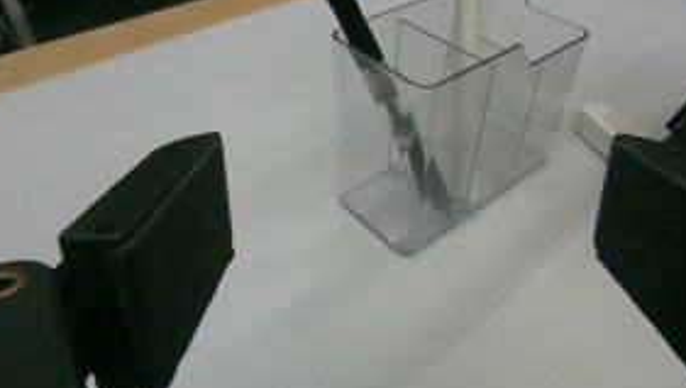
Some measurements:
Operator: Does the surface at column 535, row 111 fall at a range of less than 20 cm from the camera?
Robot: No
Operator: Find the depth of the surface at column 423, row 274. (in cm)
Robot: Approximately 26.4 cm.
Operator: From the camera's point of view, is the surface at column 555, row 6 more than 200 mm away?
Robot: Yes
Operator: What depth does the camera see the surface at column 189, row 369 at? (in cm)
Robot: Looks like 23.0 cm.
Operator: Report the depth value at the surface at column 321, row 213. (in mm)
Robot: Around 296 mm.
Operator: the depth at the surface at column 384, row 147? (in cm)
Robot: The surface at column 384, row 147 sits about 24.0 cm away.
